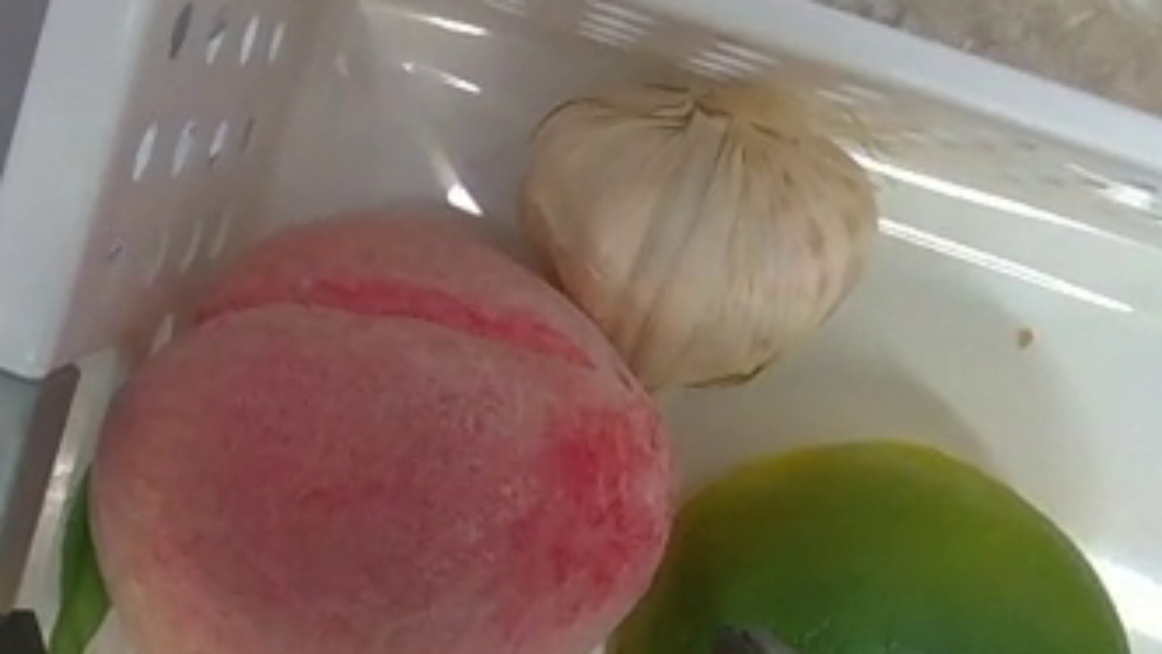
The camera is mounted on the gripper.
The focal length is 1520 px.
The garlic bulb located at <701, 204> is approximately 46 millimetres in width.
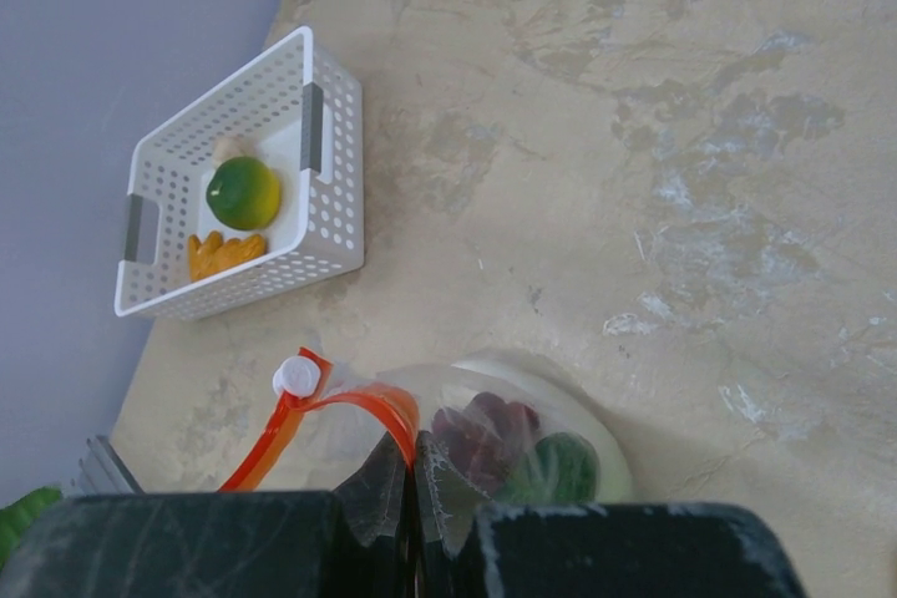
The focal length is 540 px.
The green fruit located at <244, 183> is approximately 71 millimetres in width.
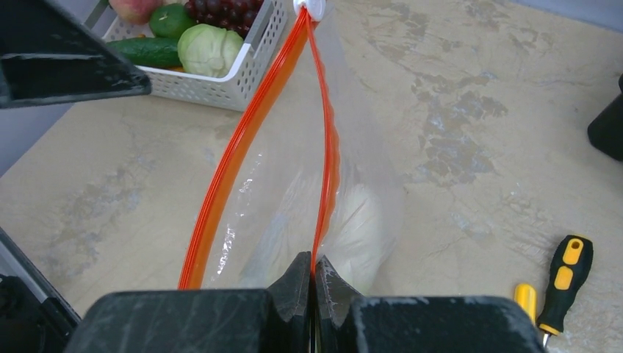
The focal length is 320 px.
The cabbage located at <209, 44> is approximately 81 millimetres in width.
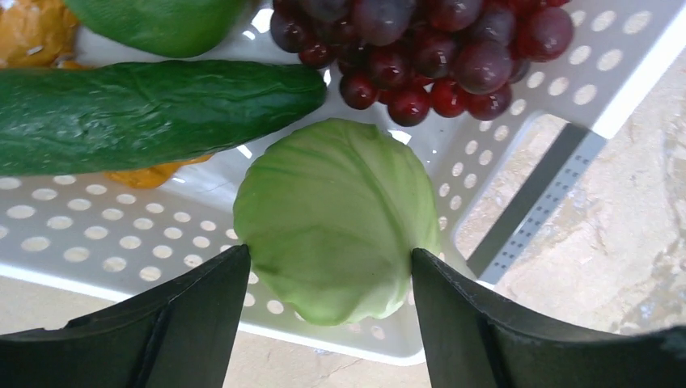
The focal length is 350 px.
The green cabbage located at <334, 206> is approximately 82 millimetres in width.
